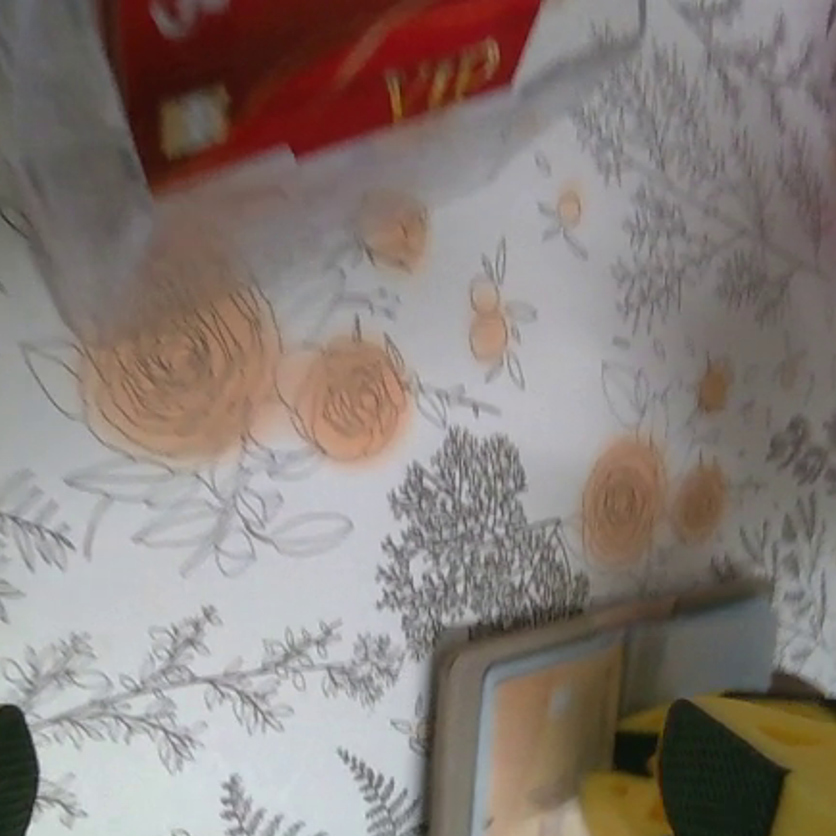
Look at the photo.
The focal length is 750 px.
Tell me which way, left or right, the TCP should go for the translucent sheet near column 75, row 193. Left
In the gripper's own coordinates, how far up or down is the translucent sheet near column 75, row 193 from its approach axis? Up 0.058 metres
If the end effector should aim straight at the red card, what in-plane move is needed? Left 0.003 metres / up 0.076 metres
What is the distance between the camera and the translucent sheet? 0.128 metres
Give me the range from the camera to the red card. 0.113 metres
